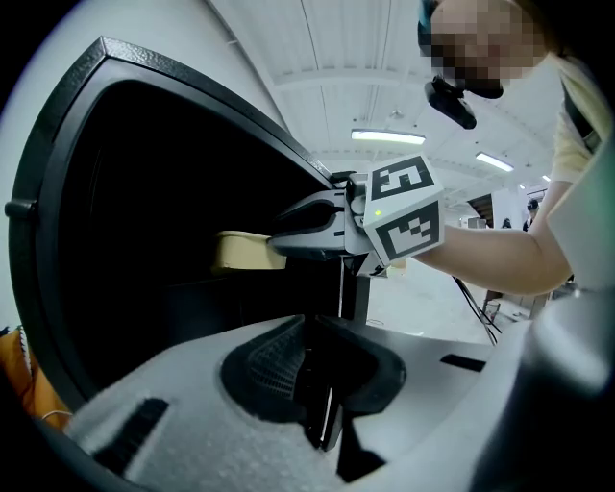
Input: What depth would a depth sensor at the camera report for pixel (240, 314)? (Unit: mm) Digits only.
Output: 406
Input: Which of pixel (431, 303) and pixel (346, 232) is the camera farther from?
Output: pixel (431, 303)
Input: Estimate, in the real 3D scene, the distance from pixel (240, 314) to pixel (324, 227). (Unit: mm) Digits only.
Output: 410
Input: depth from camera for pixel (385, 240)
(Unit: mm) Digits only.
Output: 113
